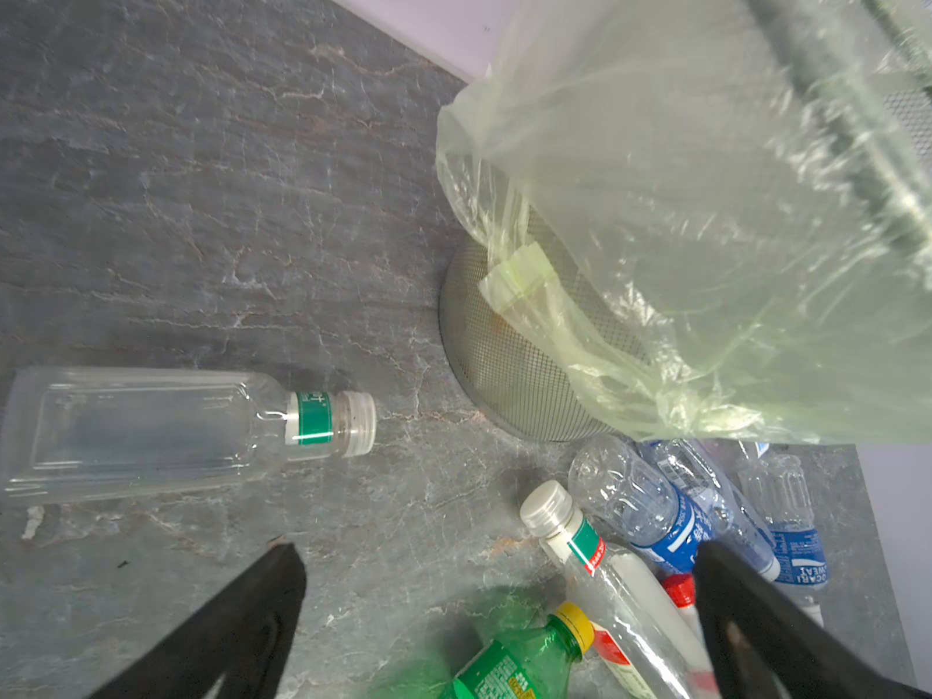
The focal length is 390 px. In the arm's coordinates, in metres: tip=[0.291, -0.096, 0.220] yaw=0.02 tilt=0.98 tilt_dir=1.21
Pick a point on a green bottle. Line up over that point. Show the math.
Green bottle: at (523, 668)
Where the gripper would land: (333, 547)
Offset right in the image: about 0.111 m
Offset up in the image: about -0.064 m
Image right, in the arm's axes = (cos(yaw), sin(yaw)) = (cos(0.02), sin(0.02)) = (1.000, 0.020)
Image up, in the arm's axes = (-sin(yaw), cos(yaw)) = (-0.020, 1.000)
Move = offset right * image right + offset up * image up = 0.111 * (1.000, 0.020) + (-0.064) * (-0.020, 1.000) = (0.112, -0.062) m
Goal = tip + move = (0.291, -0.096) + (0.112, -0.062) = (0.403, -0.158) m
Length of the move = sqrt(0.112^2 + (-0.062)^2) = 0.128 m
Already lined up (within 0.02 m)? 0.128 >= 0.02, so no
